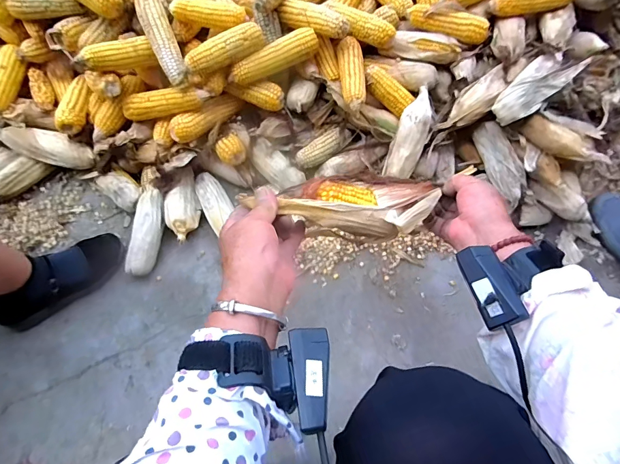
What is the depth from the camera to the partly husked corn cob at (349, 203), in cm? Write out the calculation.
Edge pixels: (276, 200), (439, 200)
True span across the view: about 18.0 cm
Span in the image = 439 - 276 = 163 px
Focal length: about 380 px
Distance = focal length * true span / span in the image = 380 * 18.0 / 163 = 42.0 cm
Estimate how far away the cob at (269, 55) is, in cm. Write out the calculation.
Edge pixels: (228, 80), (317, 36)
True span across the view: about 19.5 cm
Span in the image = sqrt((317 - 228)^2 + (80 - 36)^2) = 99 px
Distance = focal length * true span / span in the image = 380 * 19.5 / 99 = 74.8 cm
